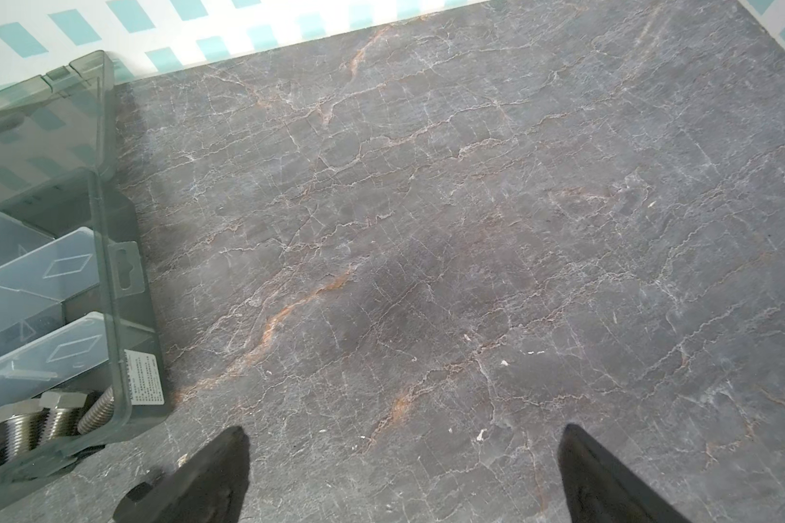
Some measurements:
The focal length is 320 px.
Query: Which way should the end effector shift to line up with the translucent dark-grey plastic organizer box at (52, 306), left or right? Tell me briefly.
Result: Left, no doubt.
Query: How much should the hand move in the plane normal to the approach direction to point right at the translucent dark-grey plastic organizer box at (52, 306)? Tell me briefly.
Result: It's 274mm left and 54mm down.
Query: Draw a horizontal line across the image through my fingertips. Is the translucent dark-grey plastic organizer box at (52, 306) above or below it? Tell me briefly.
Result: In the image, the translucent dark-grey plastic organizer box at (52, 306) is above the fingertips.
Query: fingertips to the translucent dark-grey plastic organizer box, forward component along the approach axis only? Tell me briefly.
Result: Around 154mm forward.
